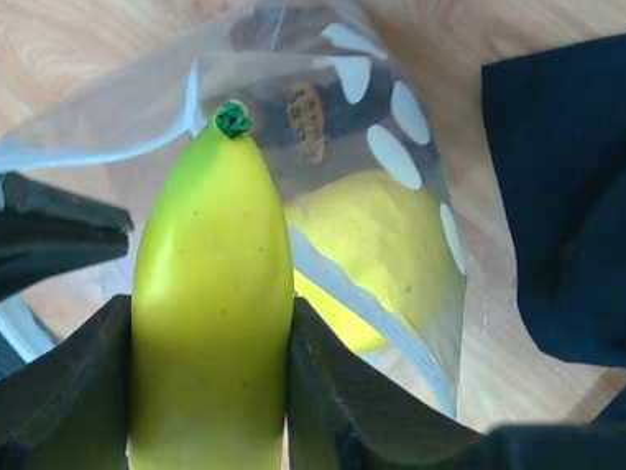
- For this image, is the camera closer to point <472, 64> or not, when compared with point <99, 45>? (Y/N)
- Y.
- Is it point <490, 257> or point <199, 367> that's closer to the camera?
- Point <199, 367>.
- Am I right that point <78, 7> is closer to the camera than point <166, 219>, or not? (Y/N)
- N.
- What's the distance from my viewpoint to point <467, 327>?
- ~40 cm.
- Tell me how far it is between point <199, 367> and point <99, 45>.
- ~36 cm.
